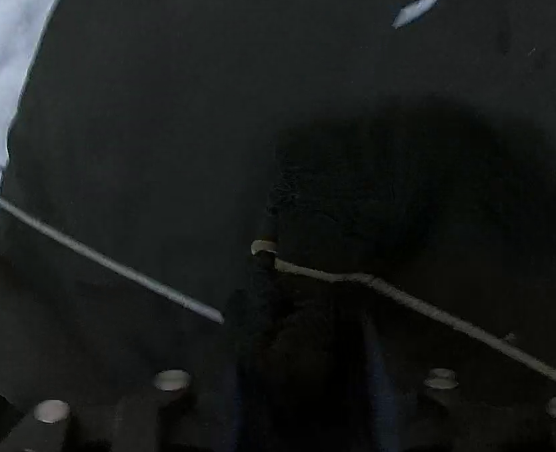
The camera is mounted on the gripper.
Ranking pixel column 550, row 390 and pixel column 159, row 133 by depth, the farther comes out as pixel column 159, row 133.
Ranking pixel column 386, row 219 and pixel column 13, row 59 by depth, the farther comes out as pixel column 13, row 59.
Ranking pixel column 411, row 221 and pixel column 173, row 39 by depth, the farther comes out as pixel column 173, row 39.
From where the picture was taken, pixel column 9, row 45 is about 0.230 metres away.
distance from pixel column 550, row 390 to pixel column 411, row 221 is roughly 0.084 metres
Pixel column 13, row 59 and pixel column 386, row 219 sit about 0.265 metres from each other.
